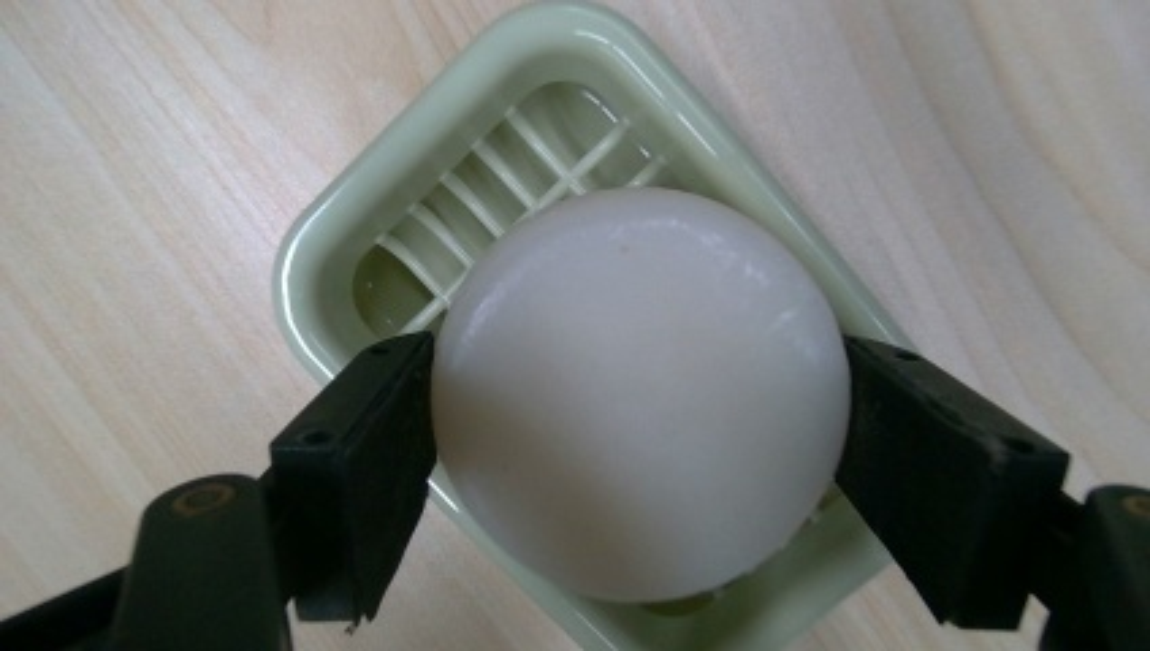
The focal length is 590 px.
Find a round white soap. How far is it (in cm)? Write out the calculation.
Position in the image: (641, 381)
Edge pixels: (492, 247), (786, 540)
Size in the image = √((786 − 492)² + (540 − 247)²) = 415 px
Real size ≈ 5.2 cm
Distance = focal length × real size / size in the image = 590 × 5.2 / 415 = 7.4 cm
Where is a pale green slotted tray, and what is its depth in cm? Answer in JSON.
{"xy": [560, 115], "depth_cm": 11.5}
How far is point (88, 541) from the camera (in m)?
0.151
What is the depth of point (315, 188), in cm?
13.5
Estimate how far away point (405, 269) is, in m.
0.122
